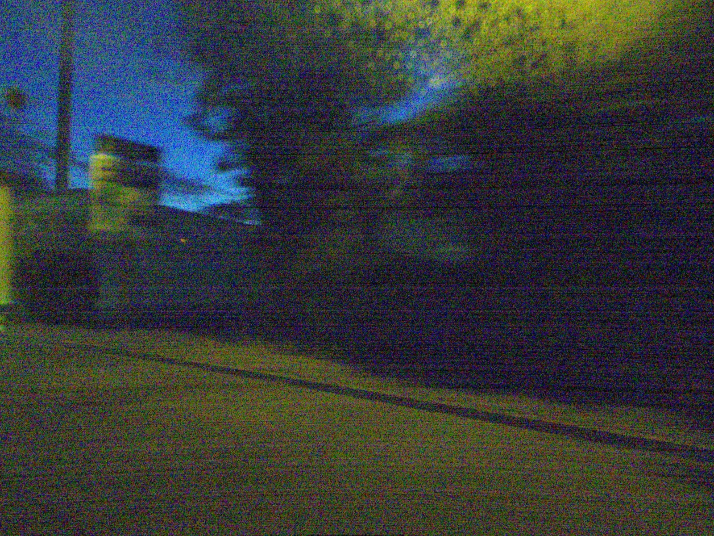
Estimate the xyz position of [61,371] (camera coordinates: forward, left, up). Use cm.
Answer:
(705, 484, -163)

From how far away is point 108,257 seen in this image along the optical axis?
16.0 metres

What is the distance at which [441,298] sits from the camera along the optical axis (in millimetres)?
7388

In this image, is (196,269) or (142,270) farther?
(196,269)

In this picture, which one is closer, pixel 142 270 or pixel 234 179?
pixel 234 179

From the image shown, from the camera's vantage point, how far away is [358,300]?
26.4 ft

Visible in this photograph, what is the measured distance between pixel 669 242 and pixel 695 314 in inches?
33.5

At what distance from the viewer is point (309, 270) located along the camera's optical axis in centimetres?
856

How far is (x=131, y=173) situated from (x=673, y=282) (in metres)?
13.6

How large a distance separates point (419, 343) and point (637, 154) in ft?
13.1

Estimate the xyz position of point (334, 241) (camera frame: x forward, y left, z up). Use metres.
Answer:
(8.43, 0.44, 0.49)

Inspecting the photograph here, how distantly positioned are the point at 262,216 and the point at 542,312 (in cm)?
686

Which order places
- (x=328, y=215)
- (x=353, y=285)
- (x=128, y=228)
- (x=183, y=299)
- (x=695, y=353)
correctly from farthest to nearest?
1. (x=183, y=299)
2. (x=128, y=228)
3. (x=328, y=215)
4. (x=353, y=285)
5. (x=695, y=353)

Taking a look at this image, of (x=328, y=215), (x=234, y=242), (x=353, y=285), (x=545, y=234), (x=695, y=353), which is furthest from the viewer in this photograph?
(x=234, y=242)

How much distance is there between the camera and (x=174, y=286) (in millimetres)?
18741

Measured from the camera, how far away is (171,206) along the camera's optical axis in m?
18.5

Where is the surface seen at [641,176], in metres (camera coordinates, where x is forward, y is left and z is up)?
(5.11, -3.25, 1.01)

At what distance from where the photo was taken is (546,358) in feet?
19.0

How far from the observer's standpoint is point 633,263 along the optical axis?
5.40 m

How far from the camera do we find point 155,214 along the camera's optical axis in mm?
13705

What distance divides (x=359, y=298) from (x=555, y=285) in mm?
3454

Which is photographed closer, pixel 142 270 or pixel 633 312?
pixel 633 312

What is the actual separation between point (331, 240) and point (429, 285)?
2357 millimetres
